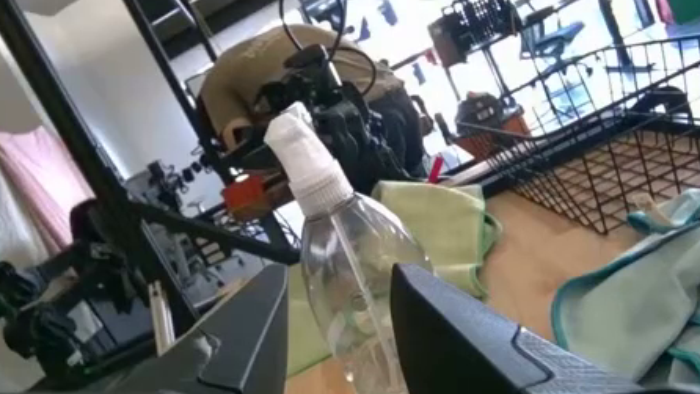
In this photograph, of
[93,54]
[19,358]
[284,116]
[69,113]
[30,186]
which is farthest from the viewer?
[93,54]

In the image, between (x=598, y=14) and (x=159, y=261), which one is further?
(x=598, y=14)

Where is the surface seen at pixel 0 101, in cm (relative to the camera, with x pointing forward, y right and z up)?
(341.1, -247.9, 68.2)

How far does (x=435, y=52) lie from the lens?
4593 mm

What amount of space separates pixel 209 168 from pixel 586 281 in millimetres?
2214

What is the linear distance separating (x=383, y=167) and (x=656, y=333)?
46.5 centimetres

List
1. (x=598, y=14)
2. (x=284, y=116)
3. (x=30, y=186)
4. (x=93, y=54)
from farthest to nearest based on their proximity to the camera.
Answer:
(x=598, y=14), (x=93, y=54), (x=30, y=186), (x=284, y=116)

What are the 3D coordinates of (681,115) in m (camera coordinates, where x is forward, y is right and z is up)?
(0.685, 0.421, 0.104)

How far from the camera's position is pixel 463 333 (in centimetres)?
7.6

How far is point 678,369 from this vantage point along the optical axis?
0.309m

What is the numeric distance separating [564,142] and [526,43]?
4.165 meters

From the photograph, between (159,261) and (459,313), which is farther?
(159,261)

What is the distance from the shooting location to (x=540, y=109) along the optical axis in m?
3.863

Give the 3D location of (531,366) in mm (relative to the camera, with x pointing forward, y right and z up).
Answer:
(67, 23, -22)

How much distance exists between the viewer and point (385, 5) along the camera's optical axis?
4661mm

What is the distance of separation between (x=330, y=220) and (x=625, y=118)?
0.640 m

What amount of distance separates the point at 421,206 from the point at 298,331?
223 mm

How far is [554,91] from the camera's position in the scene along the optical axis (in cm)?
389.2

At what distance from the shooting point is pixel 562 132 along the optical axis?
31.63 inches

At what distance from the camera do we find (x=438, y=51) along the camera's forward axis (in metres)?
4.607

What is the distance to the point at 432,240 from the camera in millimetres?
634

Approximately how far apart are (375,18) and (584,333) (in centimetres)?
463.3
